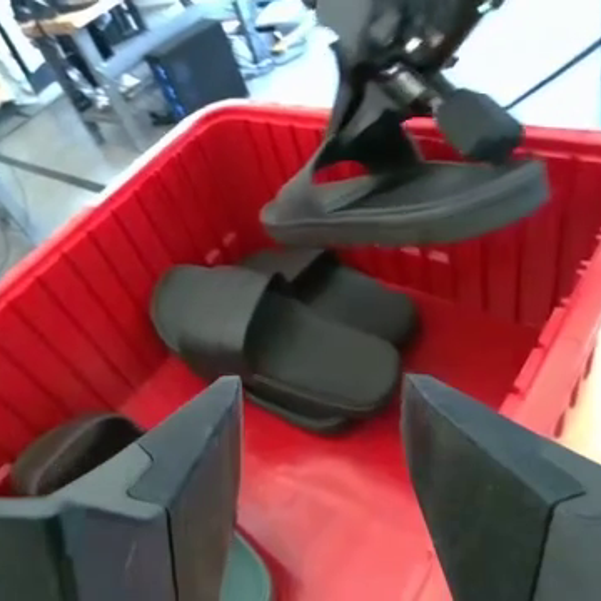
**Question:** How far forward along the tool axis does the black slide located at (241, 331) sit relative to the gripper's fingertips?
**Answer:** 33.9 centimetres

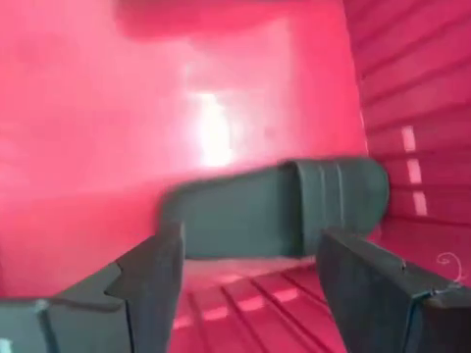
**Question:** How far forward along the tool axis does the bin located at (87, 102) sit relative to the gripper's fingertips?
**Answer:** 21.7 centimetres

